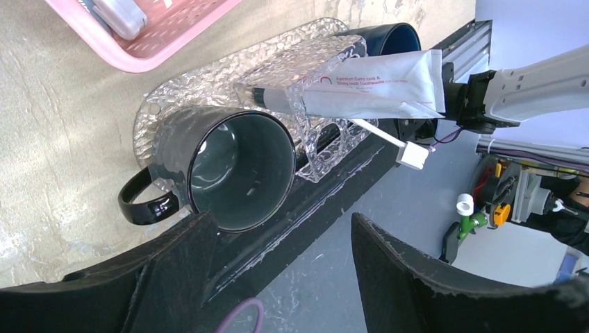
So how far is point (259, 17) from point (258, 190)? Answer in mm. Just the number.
168
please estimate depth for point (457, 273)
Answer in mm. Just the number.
75
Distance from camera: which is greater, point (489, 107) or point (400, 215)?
point (400, 215)
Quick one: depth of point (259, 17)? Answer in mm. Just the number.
290
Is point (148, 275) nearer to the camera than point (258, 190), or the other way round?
point (148, 275)
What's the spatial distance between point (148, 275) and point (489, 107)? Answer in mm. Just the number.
467
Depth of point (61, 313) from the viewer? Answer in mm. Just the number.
50
